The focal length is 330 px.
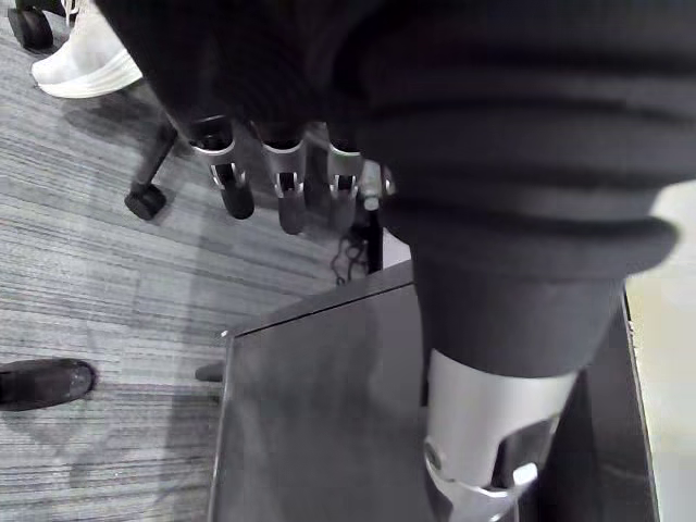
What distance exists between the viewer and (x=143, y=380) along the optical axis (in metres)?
0.549

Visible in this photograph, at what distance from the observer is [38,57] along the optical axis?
0.551 meters

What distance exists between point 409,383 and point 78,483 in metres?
0.574

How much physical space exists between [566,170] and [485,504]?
0.075m

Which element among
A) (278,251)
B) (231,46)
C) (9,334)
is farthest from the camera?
(278,251)

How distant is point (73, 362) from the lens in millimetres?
498

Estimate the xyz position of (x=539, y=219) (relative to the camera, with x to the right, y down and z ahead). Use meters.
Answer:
(0.023, -0.007, 0.042)

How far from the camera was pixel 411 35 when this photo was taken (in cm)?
4.1

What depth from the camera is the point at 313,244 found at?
80.8 centimetres

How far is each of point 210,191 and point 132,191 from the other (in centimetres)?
13.6

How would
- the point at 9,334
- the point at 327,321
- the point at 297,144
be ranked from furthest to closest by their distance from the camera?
the point at 9,334, the point at 327,321, the point at 297,144

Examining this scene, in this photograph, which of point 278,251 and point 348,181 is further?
point 278,251

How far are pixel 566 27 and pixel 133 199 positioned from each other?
27.12 inches

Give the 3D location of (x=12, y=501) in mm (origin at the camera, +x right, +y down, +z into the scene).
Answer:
(-468, 313, 433)

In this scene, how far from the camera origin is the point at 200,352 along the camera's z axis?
60.6 cm

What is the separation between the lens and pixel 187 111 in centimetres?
6.7

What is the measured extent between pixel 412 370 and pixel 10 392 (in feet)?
1.818

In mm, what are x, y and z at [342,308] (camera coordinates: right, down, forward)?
(-12, 31, 282)

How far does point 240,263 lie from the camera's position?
2.250 feet

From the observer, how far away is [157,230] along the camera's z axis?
607 mm

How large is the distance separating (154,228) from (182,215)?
5.5cm

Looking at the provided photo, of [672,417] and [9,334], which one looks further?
[9,334]
